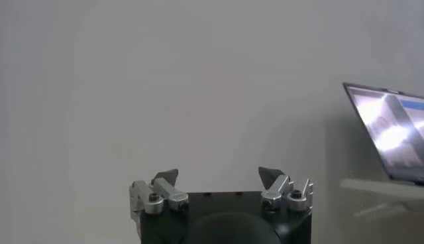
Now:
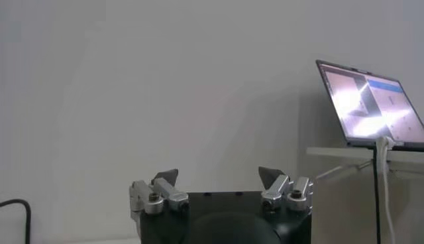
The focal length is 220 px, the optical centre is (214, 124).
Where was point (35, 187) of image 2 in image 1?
[51, 230]
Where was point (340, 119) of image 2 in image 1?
[377, 145]
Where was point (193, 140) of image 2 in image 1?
[215, 172]
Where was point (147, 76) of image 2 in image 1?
[165, 107]
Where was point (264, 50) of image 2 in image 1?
[285, 73]
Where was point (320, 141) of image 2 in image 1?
[351, 167]
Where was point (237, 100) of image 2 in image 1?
[259, 127]
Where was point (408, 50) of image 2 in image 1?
out of view
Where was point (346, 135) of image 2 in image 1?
[386, 165]
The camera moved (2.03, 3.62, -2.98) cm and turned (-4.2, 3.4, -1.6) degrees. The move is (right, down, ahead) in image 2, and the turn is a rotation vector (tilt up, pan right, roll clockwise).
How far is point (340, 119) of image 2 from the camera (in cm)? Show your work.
Same point in image 1: (377, 145)
Lens distortion: small
Corrected for the turn = (377, 145) rotated by (4.2, -3.4, 1.6) degrees = (356, 132)
Shift in x = 356 - 340 = 16 px
Pixels from centre = 356 - 214 = 142 px
Depth = (focal length * move right - pixels from centre * move ahead) / shift = (220 * 2.03 - 142 * (-2.98)) / 16 = (446.6 - (-423.16)) / 16 = 869.76 / 16 = 54.4 cm
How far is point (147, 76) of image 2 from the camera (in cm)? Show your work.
Same point in image 1: (165, 107)
Lens distortion: small
Corrected for the turn = (165, 107) rotated by (4.2, -3.4, 1.6) degrees = (151, 89)
Shift in y = 89 - 76 = 13 px
Pixels from centre = 89 - 124 = -35 px
Depth = (focal length * move down - pixels from centre * move ahead) / shift = (220 * 3.62 - (-35) * (-2.98)) / 13 = (796.4 - 104.3) / 13 = 692.1 / 13 = 53.2 cm
